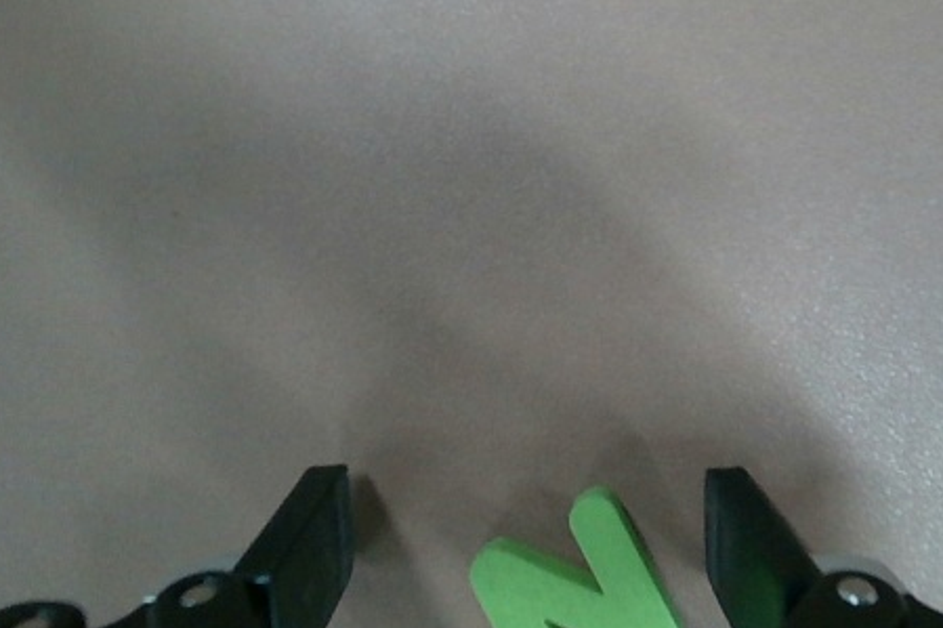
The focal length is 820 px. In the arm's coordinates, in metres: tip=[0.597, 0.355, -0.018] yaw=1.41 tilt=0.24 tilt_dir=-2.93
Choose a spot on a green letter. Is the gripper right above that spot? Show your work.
Green letter: pixel (538, 597)
Where the gripper would land: (529, 496)
Offset right in the image ≈ 0.003 m
Offset up in the image ≈ -0.014 m
Image right, in the arm's axes = (cos(yaw), sin(yaw)) = (cos(1.41), sin(1.41)) = (0.160, 0.987)
Image up, in the arm's axes = (-sin(yaw), cos(yaw)) = (-0.987, 0.160)
Move = offset right * image right + offset up * image up = 0.003 * (0.160, 0.987) + (-0.014) * (-0.987, 0.160) = (0.014, 0.001) m
Goal = tip + move = (0.597, 0.355) + (0.014, 0.001) = (0.611, 0.356) m
Length of the move = sqrt(0.014^2 + 0.001^2) = 0.014 m
Lined up (within 0.02 m)? 0.014 < 0.02, so yes
